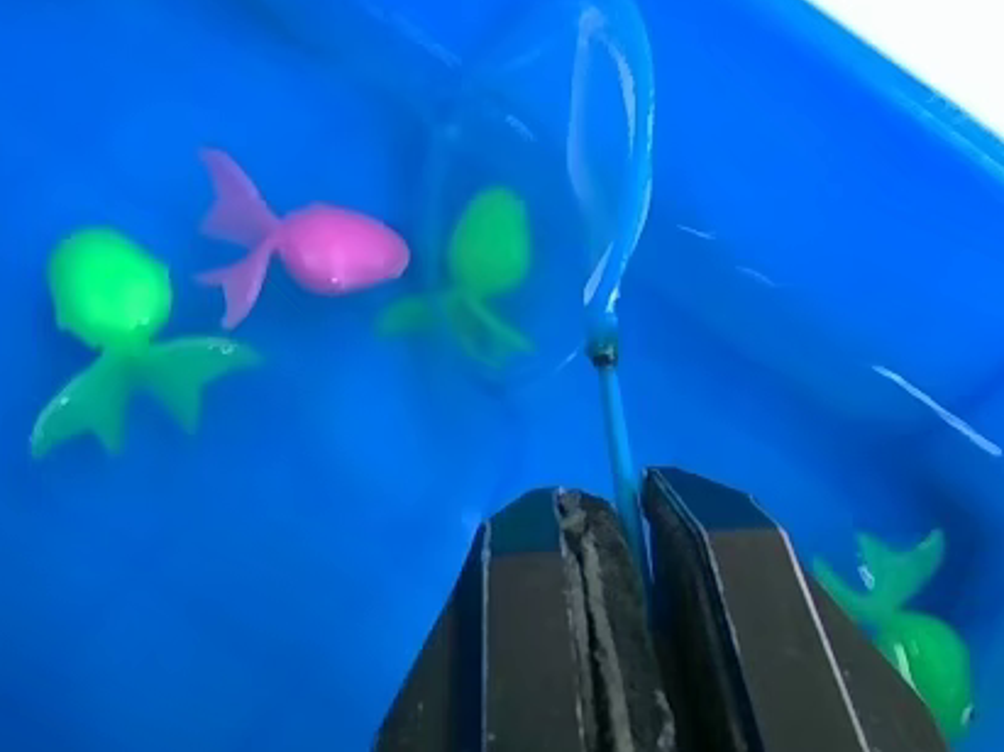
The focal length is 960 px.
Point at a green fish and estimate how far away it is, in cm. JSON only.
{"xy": [108, 284], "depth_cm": 15.2}
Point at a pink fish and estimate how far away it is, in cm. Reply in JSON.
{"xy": [335, 252], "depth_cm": 16.7}
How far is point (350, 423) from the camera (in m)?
0.167
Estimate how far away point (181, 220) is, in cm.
17.1
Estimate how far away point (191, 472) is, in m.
0.155
